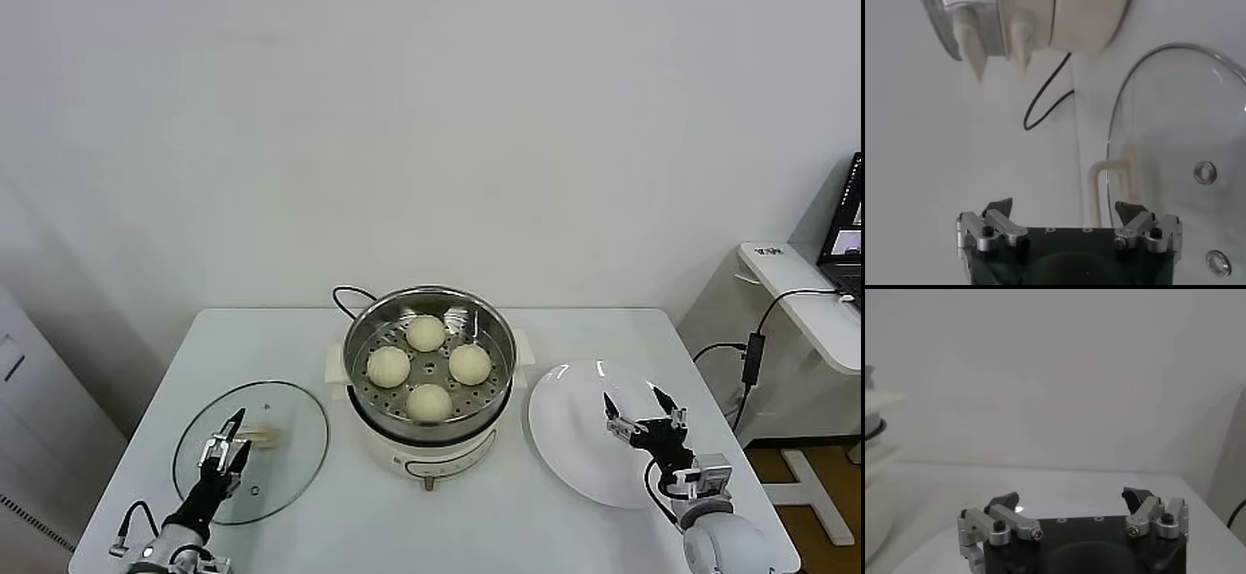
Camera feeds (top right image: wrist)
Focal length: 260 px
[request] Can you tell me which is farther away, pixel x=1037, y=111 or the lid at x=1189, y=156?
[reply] pixel x=1037, y=111
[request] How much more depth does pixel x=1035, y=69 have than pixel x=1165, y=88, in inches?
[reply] 15.2
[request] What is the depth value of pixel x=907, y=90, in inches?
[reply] 22.6
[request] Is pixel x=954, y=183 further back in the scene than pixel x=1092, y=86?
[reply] Yes
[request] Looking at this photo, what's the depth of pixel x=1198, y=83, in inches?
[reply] 7.3
